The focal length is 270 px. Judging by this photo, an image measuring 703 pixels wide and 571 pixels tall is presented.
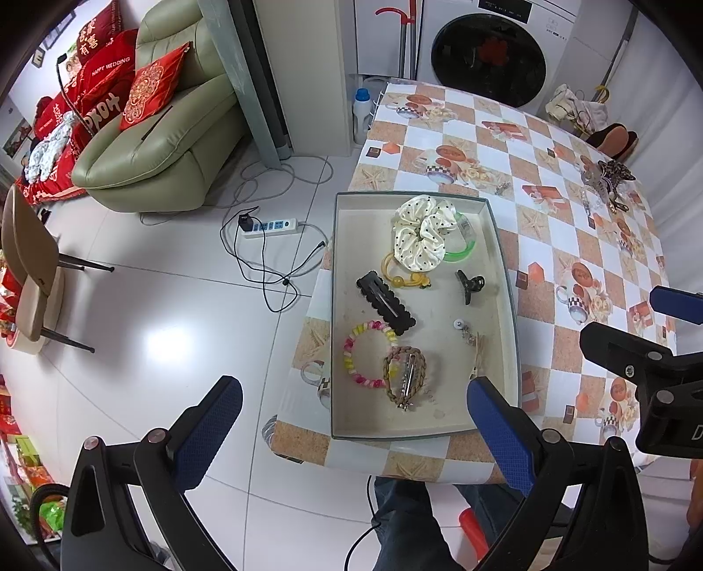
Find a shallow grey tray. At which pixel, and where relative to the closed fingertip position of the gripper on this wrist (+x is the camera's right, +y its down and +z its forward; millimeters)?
(505, 281), offset (185, -58, 166)

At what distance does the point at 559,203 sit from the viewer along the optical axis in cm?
36.5

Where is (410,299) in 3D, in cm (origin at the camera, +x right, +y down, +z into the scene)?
(6.6, -0.1, 31.6)

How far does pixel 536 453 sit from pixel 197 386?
1.050m

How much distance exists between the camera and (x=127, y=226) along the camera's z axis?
3.567 ft

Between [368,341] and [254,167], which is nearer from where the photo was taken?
[368,341]

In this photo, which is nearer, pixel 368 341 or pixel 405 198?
pixel 368 341

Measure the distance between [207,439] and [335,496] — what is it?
2.917 ft

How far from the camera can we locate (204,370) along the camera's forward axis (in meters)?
0.863

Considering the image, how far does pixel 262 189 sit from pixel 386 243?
37.70 inches

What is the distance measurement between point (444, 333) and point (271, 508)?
0.892m

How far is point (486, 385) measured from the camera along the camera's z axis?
97 mm

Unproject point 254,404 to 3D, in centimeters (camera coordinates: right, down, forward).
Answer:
(-34.1, 35.5, 82.8)

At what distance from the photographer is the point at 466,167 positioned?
0.388 metres

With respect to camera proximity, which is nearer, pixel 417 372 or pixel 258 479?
pixel 417 372

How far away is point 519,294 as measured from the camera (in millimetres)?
320

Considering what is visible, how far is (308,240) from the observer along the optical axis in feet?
3.263

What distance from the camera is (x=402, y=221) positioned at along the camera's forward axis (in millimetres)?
314
